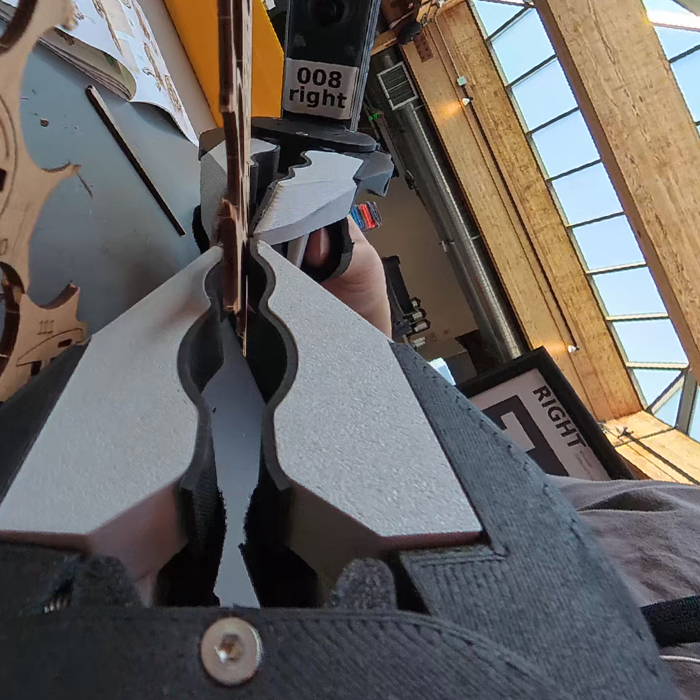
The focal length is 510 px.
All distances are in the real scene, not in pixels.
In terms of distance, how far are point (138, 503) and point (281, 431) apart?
0.076ft

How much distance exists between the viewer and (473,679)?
0.055 m

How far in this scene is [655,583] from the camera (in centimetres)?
27.2

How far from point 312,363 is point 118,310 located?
12.7cm

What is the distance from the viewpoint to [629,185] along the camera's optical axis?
430.3 cm

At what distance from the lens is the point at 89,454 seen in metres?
0.071

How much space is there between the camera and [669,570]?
275 mm

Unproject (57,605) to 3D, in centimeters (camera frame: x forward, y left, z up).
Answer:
(5.7, 3.4, -2.9)

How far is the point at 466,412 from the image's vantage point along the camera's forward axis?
0.088 m

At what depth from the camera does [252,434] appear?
0.963 feet

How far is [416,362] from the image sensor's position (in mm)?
96

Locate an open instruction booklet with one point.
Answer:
(110, 18)

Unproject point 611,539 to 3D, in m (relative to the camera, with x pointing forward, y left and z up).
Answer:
(0.300, -0.123, -0.090)
